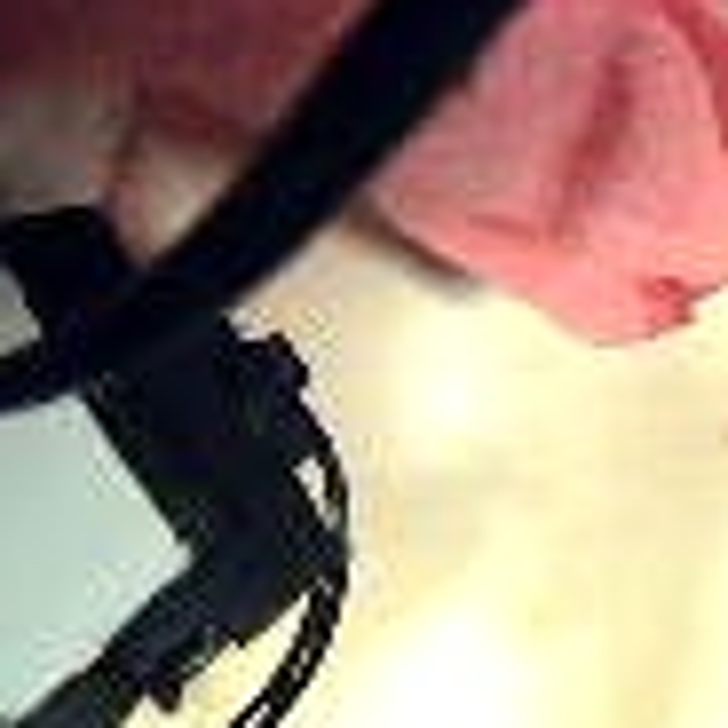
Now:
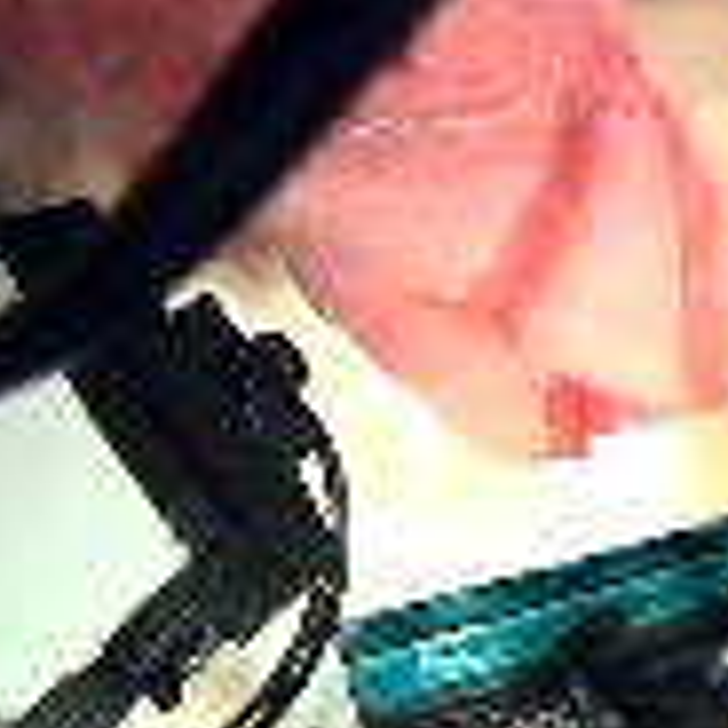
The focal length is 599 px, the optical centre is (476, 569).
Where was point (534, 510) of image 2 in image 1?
out of view
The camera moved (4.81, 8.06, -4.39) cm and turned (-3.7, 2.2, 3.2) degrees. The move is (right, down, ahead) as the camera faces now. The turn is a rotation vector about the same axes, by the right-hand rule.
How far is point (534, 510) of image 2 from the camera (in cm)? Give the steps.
In image 1: out of view, so can't triangulate
Depth ≈ 26.1 cm
